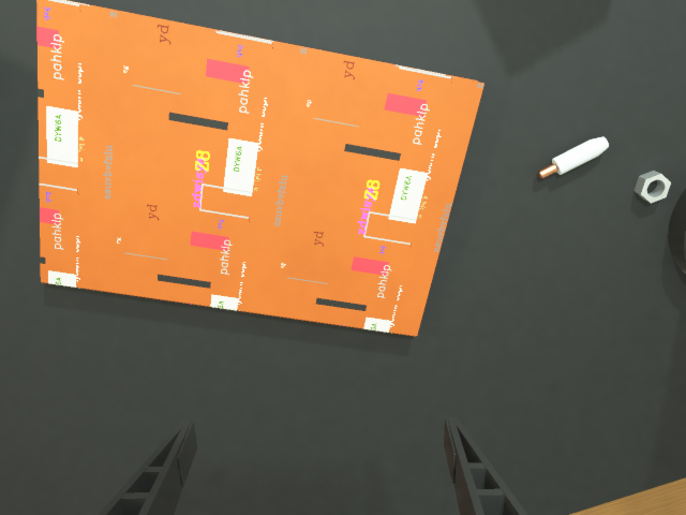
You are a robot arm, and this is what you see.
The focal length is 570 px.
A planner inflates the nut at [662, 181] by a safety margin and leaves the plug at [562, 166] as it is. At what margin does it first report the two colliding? about 32 millimetres
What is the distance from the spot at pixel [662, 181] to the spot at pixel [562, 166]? about 65 millimetres
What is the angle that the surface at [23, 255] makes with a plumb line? about 90°
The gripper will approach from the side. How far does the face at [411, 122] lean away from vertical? about 90°
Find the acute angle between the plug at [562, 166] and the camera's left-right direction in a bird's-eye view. about 28°
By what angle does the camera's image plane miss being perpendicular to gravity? about 22°
